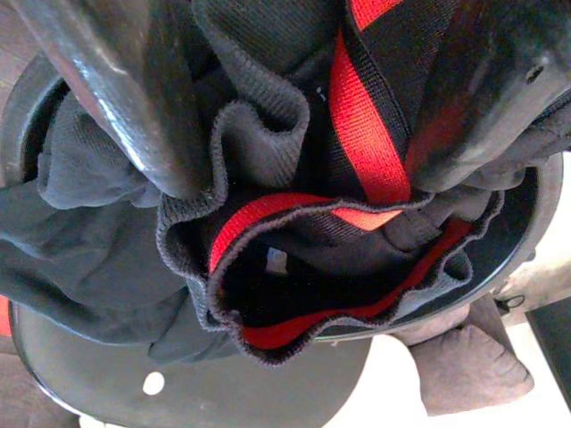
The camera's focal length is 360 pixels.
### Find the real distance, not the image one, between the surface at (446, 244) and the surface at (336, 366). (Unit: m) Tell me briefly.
approx 0.337 metres

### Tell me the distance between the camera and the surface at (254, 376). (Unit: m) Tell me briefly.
Close to 0.385 metres.

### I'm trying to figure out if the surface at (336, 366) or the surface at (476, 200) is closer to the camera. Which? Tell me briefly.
The surface at (476, 200) is the nearer one.

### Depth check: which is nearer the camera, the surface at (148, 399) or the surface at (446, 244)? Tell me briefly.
The surface at (446, 244) is closer.

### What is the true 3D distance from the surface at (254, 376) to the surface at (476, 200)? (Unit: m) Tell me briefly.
Straight line: 0.322 metres.

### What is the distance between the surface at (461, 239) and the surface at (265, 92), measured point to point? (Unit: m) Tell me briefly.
That's roughly 0.104 metres.

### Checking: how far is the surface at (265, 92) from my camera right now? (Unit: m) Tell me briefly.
0.084 metres.

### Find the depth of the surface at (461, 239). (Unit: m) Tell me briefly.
Estimated at 0.143 metres.

